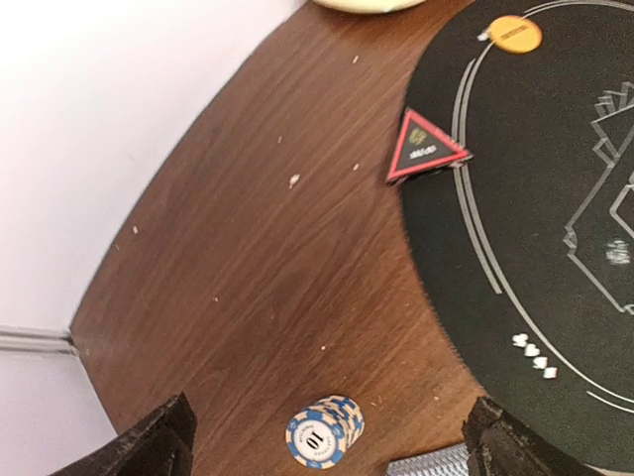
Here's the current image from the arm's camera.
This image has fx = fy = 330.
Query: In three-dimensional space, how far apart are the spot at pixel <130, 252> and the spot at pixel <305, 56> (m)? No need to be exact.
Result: 0.30 meters
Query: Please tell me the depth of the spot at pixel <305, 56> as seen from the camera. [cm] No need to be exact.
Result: 32 centimeters
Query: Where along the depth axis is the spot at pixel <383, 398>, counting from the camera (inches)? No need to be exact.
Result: 9 inches
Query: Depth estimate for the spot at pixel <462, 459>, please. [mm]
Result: 174 millimeters
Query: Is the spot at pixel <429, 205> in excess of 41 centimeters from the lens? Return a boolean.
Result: False
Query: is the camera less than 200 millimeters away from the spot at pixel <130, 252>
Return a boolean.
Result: False
